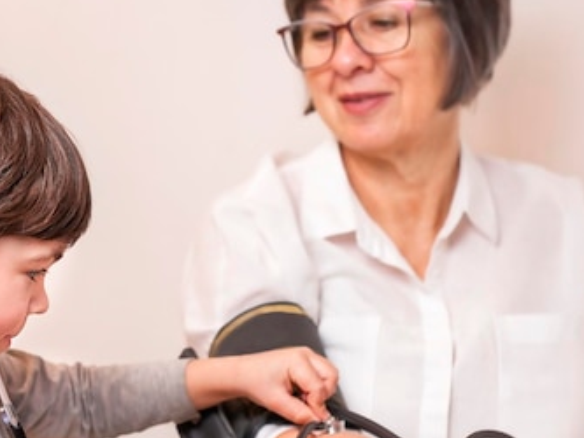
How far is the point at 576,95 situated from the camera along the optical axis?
6.72 ft

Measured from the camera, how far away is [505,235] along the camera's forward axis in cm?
159

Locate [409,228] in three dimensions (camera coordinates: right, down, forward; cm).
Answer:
(14, 1, 157)

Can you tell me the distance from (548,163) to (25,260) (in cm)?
118

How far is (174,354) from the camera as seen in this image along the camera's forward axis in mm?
2061

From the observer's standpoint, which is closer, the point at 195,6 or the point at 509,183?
the point at 509,183

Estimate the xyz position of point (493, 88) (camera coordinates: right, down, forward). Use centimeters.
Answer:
(31, -20, 208)

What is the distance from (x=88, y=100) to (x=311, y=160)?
542mm

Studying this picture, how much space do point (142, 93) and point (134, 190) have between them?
15 cm

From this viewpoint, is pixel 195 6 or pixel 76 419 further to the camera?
pixel 195 6

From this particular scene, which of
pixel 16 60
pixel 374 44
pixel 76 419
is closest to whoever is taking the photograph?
pixel 76 419

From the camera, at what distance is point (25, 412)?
1.25 metres

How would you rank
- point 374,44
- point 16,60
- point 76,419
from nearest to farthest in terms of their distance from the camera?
1. point 76,419
2. point 374,44
3. point 16,60

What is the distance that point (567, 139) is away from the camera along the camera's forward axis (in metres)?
2.06

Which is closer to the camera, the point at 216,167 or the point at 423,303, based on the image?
the point at 423,303

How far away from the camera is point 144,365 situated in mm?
1333

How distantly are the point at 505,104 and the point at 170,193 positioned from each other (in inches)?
21.0

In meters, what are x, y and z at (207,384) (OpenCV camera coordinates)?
(-0.08, 0.16, 1.32)

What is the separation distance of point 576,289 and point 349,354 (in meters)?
0.29

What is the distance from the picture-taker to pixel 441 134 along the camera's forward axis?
1.61 meters

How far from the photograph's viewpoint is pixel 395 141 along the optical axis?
1.54 metres

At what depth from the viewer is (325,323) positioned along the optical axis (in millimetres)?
1496

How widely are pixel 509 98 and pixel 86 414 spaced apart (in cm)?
101
